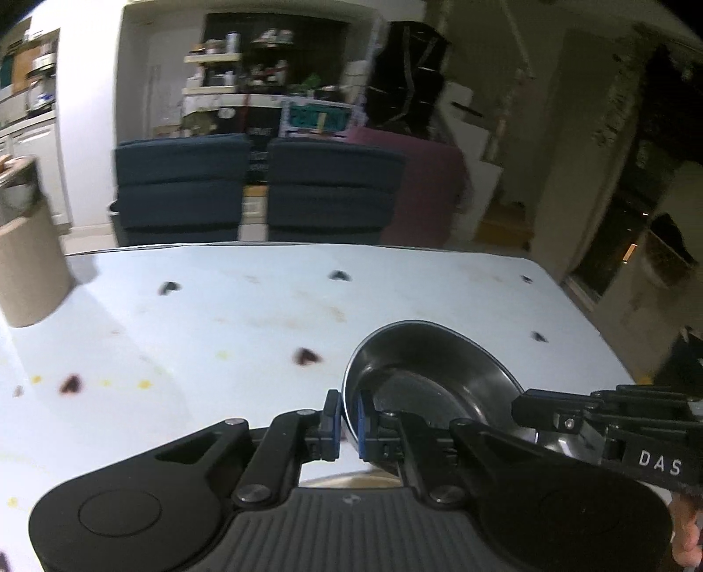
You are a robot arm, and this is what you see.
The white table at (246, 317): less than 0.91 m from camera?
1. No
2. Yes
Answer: 2.
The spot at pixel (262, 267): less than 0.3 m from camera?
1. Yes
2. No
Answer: 2.
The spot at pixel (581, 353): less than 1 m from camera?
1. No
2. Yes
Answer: 2.
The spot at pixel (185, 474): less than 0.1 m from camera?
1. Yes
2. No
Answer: 1.
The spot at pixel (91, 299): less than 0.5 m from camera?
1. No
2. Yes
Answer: 2.
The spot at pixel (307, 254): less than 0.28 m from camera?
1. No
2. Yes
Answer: 1.
